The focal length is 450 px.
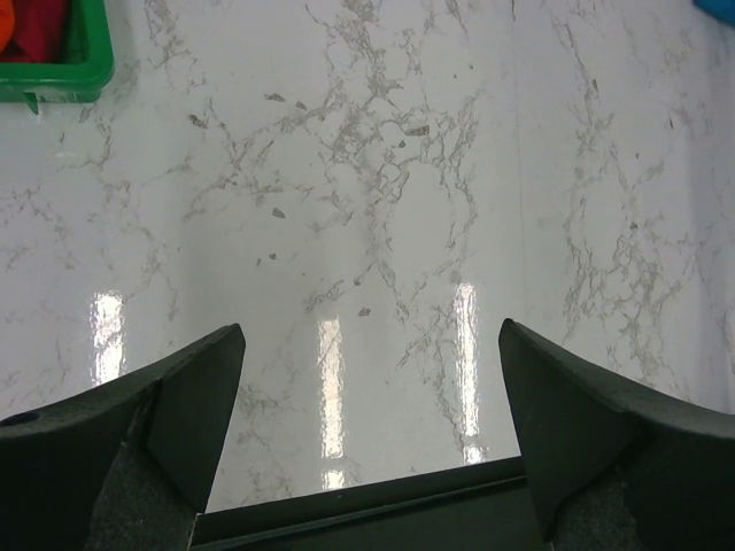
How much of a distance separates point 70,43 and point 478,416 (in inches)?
16.59

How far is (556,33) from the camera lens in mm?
473

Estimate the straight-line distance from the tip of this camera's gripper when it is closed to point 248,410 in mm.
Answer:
216

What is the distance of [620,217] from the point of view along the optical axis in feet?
1.62

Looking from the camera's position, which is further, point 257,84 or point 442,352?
point 442,352

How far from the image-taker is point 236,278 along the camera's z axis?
1.086 ft

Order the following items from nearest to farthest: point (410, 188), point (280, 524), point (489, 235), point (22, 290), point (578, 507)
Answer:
point (578, 507) < point (22, 290) < point (280, 524) < point (410, 188) < point (489, 235)

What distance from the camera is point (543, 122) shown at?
0.46 m

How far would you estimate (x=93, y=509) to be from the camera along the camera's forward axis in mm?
71

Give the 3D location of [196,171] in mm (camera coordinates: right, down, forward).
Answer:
(-128, -77, 325)

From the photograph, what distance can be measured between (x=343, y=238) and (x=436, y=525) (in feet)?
0.84

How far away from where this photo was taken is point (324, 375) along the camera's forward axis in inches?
13.91

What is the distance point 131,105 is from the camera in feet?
1.02

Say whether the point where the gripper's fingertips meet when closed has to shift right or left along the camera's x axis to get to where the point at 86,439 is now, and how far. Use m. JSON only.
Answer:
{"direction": "left", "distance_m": 0.043}

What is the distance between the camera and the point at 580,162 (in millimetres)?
475

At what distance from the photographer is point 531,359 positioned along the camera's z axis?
0.392 feet

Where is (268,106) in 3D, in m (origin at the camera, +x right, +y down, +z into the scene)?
(-0.082, -0.133, 0.348)

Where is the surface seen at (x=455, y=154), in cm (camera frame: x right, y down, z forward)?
(7.5, -11.3, 41.3)

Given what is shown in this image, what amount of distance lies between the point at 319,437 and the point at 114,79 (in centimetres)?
29.8

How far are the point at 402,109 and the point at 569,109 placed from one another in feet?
0.66

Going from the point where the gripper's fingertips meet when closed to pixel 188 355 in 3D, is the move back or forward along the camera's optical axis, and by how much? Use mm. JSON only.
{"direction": "back", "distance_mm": 37}

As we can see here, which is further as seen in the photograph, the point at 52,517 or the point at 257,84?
the point at 257,84

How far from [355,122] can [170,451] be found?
32.7cm

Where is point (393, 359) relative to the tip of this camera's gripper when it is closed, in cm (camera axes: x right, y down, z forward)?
(1.8, 5.1, 22.8)

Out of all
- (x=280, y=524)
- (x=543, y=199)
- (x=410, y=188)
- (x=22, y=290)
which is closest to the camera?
(x=22, y=290)

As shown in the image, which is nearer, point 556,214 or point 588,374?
point 588,374

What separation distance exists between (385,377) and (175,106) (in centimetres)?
26.2
